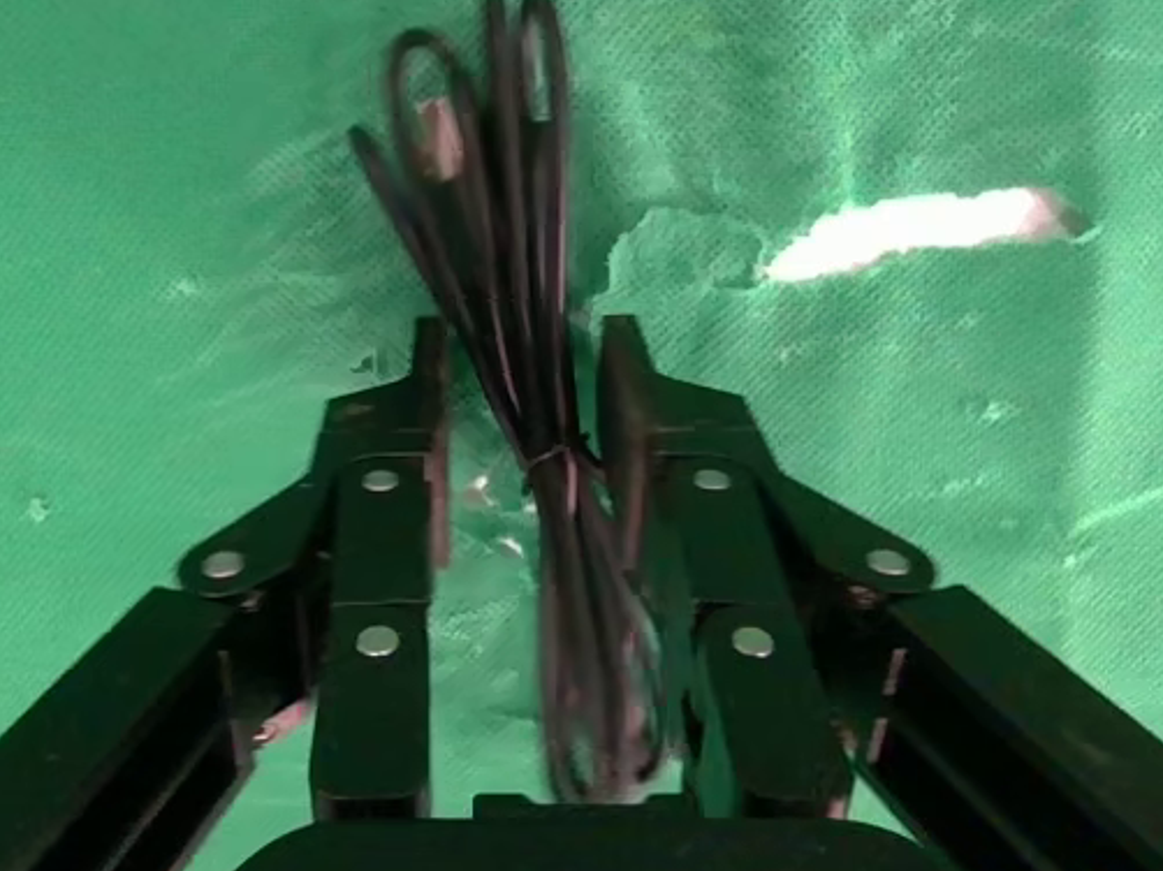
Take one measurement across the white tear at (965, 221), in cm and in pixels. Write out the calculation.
Physical size ≈ 5.0 cm
Opposite edges: (778, 251), (1069, 205)
Size in the image = sqrt((1069 - 778)^2 + (251 - 205)^2) = 295 px
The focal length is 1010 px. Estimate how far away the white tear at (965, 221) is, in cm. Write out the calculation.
Depth = focal length * physical size / size in the image = 1010 * 5.0 / 295 = 17.1 cm
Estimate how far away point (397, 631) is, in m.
0.088
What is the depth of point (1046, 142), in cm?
16.6
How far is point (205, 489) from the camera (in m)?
0.173
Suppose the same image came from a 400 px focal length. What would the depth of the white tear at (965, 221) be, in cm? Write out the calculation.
Depth = focal length * physical size / size in the image = 400 * 5.0 / 295 = 6.8 cm
